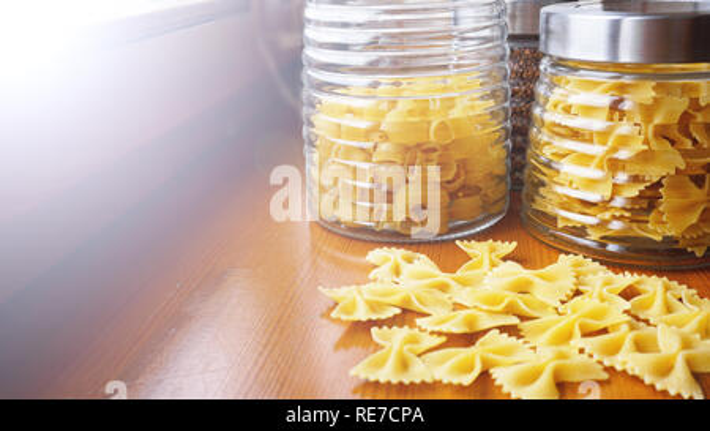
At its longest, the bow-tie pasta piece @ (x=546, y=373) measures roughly 0.04 metres.
